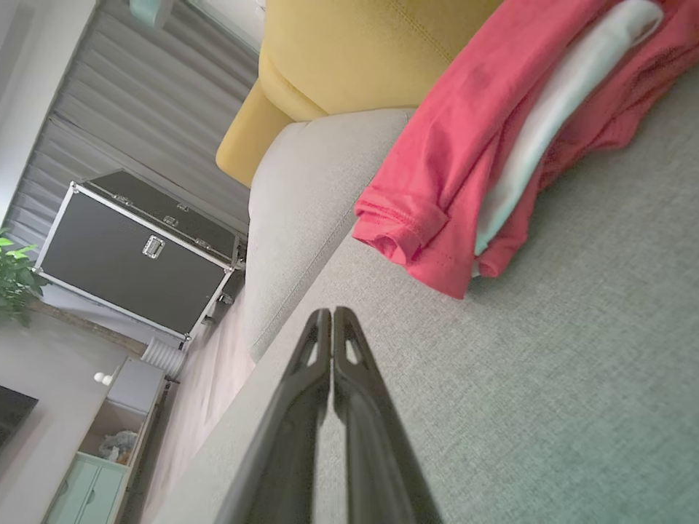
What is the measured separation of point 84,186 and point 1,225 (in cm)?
178.4

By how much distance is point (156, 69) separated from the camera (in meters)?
3.12

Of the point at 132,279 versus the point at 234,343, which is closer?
the point at 234,343

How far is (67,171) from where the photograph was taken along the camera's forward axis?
125.11 inches

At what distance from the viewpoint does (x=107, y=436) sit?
94.36 inches

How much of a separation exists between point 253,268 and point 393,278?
0.64 meters

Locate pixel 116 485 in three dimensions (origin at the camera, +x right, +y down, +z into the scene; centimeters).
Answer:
(-137.0, 131.3, 189.6)

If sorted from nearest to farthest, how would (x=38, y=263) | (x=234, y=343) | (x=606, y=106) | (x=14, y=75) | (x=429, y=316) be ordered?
1. (x=606, y=106)
2. (x=429, y=316)
3. (x=234, y=343)
4. (x=38, y=263)
5. (x=14, y=75)

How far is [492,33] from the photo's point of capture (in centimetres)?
24.0

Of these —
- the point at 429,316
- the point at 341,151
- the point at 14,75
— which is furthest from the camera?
the point at 14,75

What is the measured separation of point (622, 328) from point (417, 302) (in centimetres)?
11.3

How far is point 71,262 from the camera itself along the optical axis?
2.37 meters

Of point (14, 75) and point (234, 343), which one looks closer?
point (234, 343)

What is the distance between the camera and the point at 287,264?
0.66 metres

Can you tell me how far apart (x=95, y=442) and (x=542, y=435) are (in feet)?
10.24

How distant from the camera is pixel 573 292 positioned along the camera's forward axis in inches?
6.21

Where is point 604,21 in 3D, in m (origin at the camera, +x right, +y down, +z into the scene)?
(0.111, -0.105, 0.165)

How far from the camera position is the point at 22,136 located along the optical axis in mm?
2958

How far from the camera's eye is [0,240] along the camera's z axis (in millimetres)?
2716

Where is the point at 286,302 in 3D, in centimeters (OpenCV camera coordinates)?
(-11.2, 7.2, 62.8)

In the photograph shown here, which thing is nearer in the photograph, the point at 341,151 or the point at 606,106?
the point at 606,106

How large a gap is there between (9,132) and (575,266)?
13.969ft

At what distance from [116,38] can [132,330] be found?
2.64m
